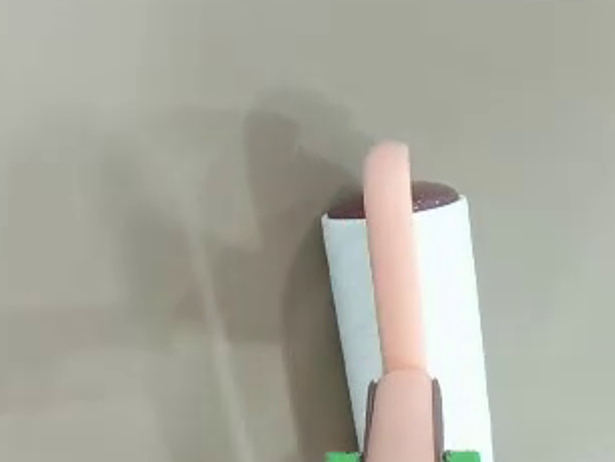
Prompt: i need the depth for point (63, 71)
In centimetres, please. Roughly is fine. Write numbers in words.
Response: Eighteen centimetres.

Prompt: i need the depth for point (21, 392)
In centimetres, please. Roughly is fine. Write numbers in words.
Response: Eighteen centimetres.

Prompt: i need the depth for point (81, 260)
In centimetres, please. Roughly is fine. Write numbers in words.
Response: Nineteen centimetres.

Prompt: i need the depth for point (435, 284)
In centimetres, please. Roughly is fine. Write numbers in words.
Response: Nineteen centimetres.

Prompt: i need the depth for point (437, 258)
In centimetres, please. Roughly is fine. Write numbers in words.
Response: Nineteen centimetres.

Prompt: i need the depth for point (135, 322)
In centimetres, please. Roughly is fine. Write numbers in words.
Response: Twenty centimetres.

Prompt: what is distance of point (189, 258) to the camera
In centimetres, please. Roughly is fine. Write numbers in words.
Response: Twenty-one centimetres.

